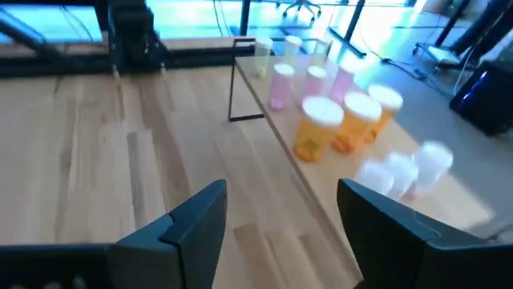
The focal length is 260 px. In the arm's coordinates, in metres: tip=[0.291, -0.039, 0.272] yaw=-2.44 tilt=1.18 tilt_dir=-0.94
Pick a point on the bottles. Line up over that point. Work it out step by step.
Bottles: at (321, 128)
Where the gripper would land: below the picture
Error right in the picture ≈ 0.066 m
Error up in the picture ≈ 0.146 m
Picture right, in the arm's axes = (cos(yaw), sin(yaw)) = (cos(-2.44), sin(-2.44)) = (-0.764, -0.645)
Picture up, in the arm's axes = (-sin(yaw), cos(yaw)) = (0.645, -0.764)
Move = error right * picture right + error up * picture up = 0.066 * (-0.764, -0.645) + 0.146 * (0.645, -0.764) = (0.044, -0.154) m
Goal = tip + move = (0.291, -0.039) + (0.044, -0.154) = (0.335, -0.193) m
Distance to move = sqrt(0.044^2 + (-0.154)^2) = 0.160 m
Lined up already (within 0.02 m)? 0.160 >= 0.02, so no
